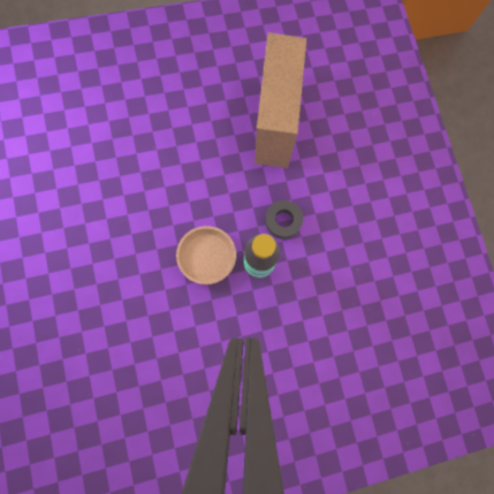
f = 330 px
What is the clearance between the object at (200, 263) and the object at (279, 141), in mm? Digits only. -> 139
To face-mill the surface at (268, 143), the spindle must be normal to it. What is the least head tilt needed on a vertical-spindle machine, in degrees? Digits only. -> 90
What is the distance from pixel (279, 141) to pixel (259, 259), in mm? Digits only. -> 199
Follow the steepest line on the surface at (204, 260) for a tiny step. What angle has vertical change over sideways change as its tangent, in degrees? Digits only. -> 0
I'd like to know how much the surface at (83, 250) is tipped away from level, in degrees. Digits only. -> 0
